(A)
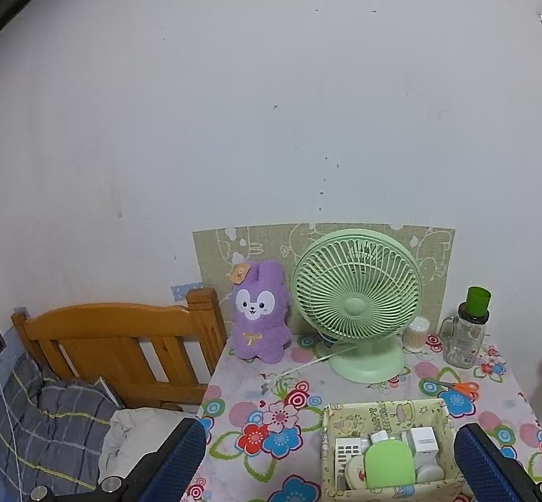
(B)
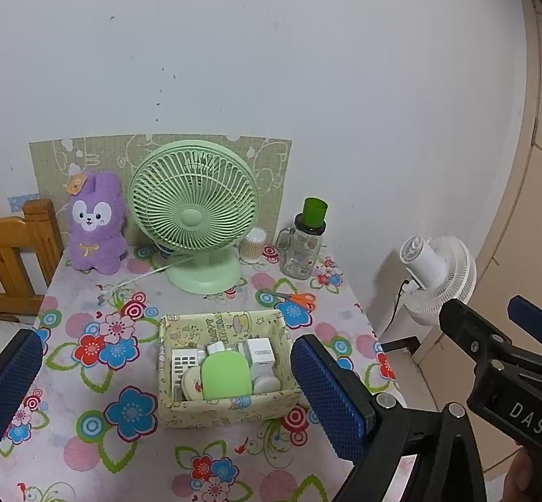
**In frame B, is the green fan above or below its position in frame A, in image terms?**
above

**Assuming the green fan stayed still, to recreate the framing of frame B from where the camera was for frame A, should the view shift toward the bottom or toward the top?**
toward the bottom

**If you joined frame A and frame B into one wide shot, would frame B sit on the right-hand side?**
yes

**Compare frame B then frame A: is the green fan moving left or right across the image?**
right

